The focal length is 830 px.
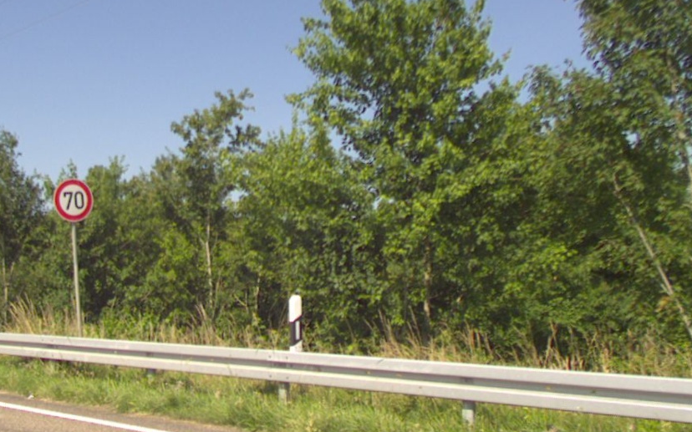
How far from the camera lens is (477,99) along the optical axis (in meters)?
13.7

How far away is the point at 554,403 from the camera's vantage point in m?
6.87

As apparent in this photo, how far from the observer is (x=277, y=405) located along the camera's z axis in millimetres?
8279

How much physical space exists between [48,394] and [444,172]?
6070 mm

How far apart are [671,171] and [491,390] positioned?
6.22m

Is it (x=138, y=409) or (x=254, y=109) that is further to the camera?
(x=254, y=109)

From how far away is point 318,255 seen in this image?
1255cm

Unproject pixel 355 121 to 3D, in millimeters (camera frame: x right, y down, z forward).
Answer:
(103, -1450, 13706)

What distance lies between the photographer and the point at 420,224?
11.9m

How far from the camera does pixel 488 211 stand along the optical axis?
560 inches

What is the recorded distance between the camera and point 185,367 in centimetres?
912

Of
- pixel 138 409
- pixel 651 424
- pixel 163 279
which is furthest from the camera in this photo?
pixel 163 279

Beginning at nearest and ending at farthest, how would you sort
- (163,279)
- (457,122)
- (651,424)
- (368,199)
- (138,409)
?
(651,424) → (138,409) → (368,199) → (457,122) → (163,279)

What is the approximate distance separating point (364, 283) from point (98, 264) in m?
11.8

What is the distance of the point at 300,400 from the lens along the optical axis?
27.6 ft

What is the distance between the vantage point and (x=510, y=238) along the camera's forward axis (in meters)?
13.7

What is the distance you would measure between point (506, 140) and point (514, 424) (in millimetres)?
8794

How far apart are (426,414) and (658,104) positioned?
238 inches

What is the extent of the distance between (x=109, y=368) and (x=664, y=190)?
7856 millimetres

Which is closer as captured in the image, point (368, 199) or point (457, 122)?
point (368, 199)

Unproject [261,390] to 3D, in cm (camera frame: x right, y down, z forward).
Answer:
(-90, 181, 886)

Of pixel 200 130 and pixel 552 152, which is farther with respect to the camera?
pixel 200 130

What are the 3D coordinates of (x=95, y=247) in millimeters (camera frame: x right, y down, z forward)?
(-7185, 850, 23322)
